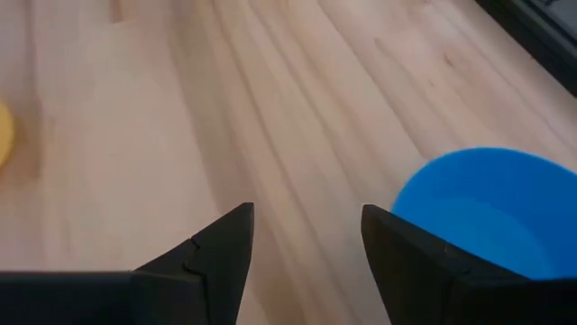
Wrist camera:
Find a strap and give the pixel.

no strap in this image

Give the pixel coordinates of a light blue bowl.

(487, 212)

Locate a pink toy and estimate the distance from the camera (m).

pink toy not visible

